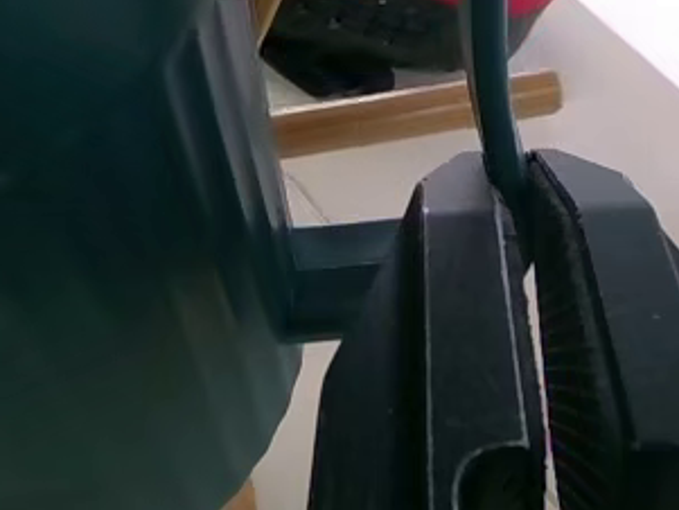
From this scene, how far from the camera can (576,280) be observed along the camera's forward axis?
0.235ft

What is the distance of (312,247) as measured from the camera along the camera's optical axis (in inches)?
4.66

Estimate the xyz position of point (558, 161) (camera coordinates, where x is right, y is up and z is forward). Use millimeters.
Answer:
(22, 9, 88)

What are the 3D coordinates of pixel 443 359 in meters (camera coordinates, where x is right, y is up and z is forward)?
(0.008, -0.008, 0.066)

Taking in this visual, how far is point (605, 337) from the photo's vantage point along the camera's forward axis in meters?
0.07

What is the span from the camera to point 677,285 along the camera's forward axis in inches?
2.75

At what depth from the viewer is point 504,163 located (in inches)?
3.57

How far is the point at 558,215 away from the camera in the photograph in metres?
0.08

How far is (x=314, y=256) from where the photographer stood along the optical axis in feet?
0.38

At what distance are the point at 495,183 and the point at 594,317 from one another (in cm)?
2.5

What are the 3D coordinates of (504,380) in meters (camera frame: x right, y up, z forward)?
(0.012, -0.009, 0.066)

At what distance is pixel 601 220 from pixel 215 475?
0.06 m

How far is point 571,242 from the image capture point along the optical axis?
7.5 cm

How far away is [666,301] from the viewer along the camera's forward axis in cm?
6.8
